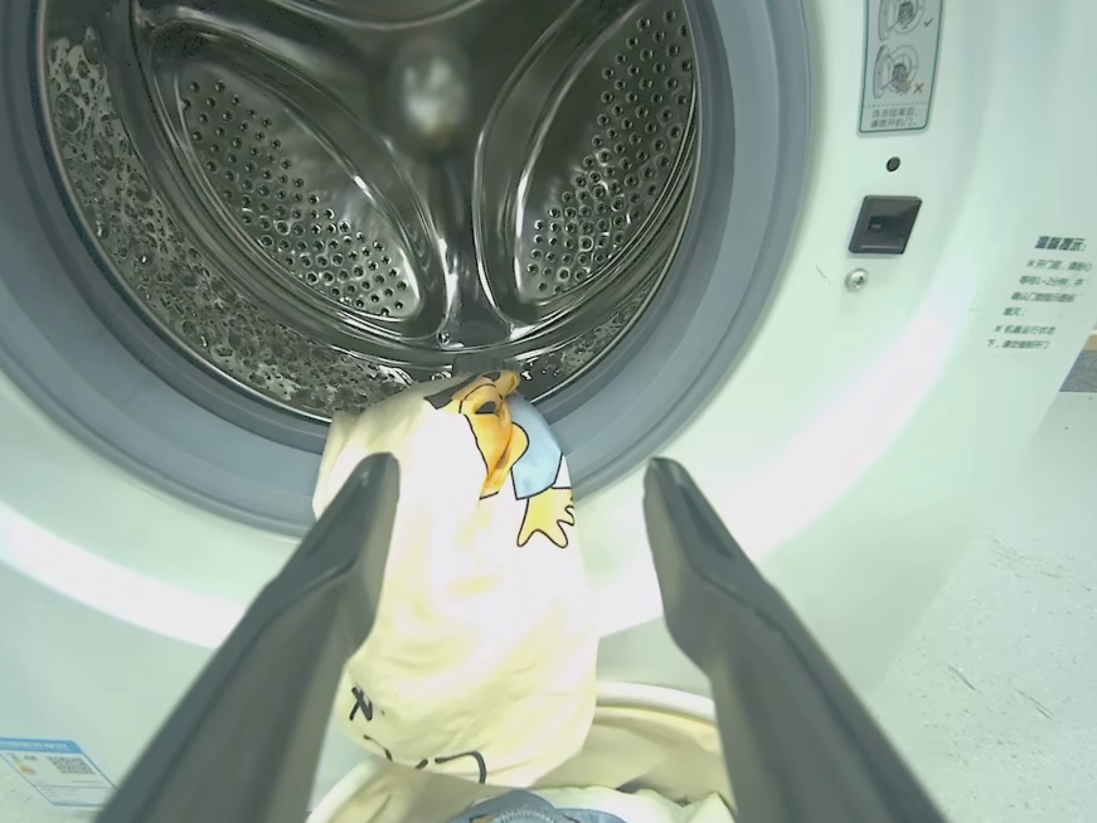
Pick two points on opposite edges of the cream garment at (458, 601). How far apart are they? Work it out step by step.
Actual span ≈ 19.2 cm
Edge pixels: (436, 383), (477, 782)
Span in pixels = √((477 - 436)² + (782 - 383)²) = 401 px
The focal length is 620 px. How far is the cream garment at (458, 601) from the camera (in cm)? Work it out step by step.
Depth = focal length · actual span / span in pixels = 620 · 19.2 / 401 = 29.7 cm
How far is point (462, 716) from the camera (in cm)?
27.7
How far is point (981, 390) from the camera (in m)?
0.259
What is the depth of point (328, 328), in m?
0.639
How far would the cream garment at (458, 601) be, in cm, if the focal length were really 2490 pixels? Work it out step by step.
Depth = focal length · actual span / span in pixels = 2490 · 19.2 / 401 = 119.2 cm
